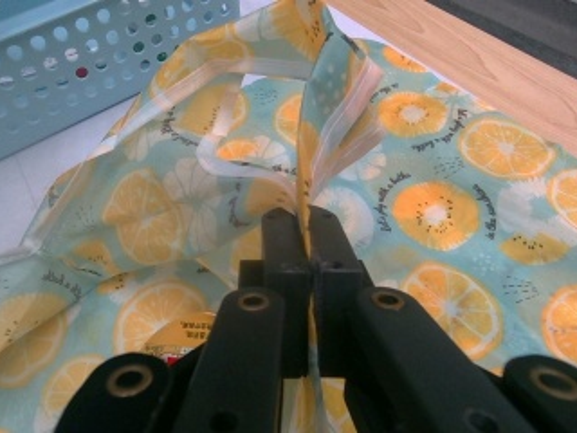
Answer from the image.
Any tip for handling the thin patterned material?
Pinch an edge and lift slowly.
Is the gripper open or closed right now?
It's closed, with the fabric pinched between the fingers.
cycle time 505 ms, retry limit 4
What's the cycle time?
The cycle time is 505 ms.
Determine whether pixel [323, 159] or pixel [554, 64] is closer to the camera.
pixel [323, 159]
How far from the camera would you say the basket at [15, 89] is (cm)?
24.1
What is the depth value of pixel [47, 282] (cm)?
20.4
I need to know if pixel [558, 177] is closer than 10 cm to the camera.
No.
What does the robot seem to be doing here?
It seems to be lifting or opening up a fruit-patterned bag or cloth.
